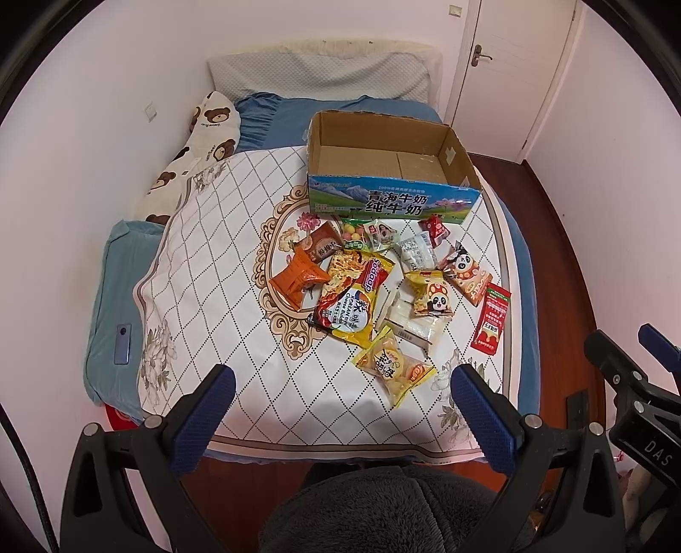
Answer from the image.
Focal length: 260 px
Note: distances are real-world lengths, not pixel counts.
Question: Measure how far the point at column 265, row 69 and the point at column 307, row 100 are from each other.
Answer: Roughly 35.0 cm in a straight line.

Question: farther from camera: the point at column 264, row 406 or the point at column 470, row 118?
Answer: The more distant is the point at column 470, row 118.

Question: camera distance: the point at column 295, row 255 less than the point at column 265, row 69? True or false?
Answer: True.

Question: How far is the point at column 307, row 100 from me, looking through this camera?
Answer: I'd say 131.7 cm.

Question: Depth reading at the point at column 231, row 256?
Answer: Somewhere near 48.2 cm.

